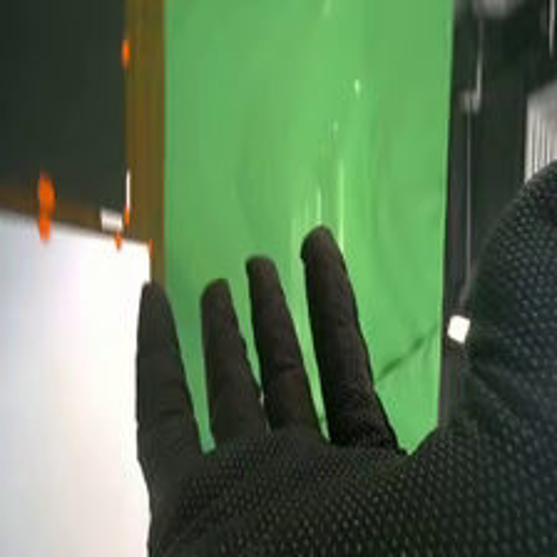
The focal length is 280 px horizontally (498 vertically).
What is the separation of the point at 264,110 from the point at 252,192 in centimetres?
21.1

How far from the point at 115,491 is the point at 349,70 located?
4.198ft

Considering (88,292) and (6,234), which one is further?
(88,292)

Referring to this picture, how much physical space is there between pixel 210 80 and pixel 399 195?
37.01 inches

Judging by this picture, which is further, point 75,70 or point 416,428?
point 416,428

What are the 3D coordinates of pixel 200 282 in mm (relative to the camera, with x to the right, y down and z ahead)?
(-357, 14, 1238)

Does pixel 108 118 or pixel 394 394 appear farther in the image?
pixel 394 394

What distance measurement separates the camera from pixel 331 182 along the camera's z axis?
131.9 centimetres

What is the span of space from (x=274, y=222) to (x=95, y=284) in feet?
3.322

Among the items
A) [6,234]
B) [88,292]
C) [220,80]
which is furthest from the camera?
[220,80]

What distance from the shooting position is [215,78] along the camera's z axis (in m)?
1.201

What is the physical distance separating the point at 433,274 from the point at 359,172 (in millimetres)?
506

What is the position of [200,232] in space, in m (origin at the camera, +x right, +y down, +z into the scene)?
(-0.353, -0.108, 1.225)

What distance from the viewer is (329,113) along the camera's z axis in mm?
1298

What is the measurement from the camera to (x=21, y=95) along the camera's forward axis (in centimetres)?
19.9

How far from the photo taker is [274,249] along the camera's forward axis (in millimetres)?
1283

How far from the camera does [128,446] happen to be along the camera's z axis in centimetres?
35.0

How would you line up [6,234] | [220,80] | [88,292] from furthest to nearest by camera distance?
[220,80]
[88,292]
[6,234]

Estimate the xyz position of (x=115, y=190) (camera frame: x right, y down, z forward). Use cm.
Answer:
(-19.2, -5.6, 32.3)

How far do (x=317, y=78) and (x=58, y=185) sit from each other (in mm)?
1186

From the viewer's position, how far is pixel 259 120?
124.3 cm

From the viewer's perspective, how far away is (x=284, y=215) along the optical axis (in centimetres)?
128.3

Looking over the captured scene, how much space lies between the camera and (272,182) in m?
1.267
